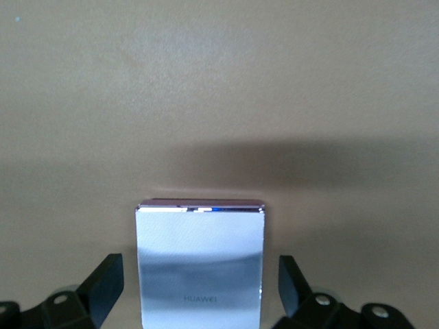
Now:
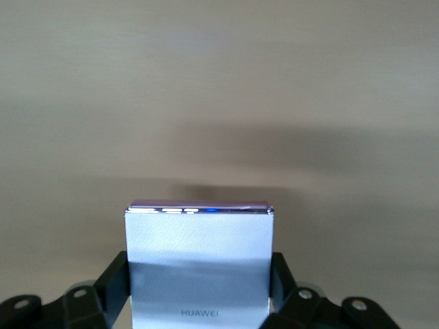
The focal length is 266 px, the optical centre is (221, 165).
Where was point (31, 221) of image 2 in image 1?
[302, 95]
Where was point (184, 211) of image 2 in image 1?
moved
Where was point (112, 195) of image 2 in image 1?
[429, 28]
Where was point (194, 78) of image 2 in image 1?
out of view
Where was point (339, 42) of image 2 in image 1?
out of view
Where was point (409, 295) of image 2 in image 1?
out of view
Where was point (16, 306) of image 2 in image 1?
on the gripper
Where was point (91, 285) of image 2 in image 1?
on the gripper
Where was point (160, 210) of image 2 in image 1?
moved
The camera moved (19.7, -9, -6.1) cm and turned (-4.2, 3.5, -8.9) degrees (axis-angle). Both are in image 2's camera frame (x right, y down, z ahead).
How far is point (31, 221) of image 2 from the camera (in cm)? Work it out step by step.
Same point in image 1: (302, 95)
Lens distortion: small
Without the rotation = (302, 95) rotated by (4.2, -3.5, 8.9) degrees = (297, 88)
Parallax in x = 297 − 31 = 266 px
Pixels from centre = 297 − 221 = 76 px
Depth = (focal length × move right − pixels from centre × move ahead) / parallax = (266 × 19.7 − 76 × (-6.1)) / 266 = (5240.2 − (-463.6)) / 266 = 5703.8 / 266 = 21.4 cm
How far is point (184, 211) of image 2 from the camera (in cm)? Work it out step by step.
Same point in image 1: it moved, so can't triangulate
Depth ≈ 12.9 cm
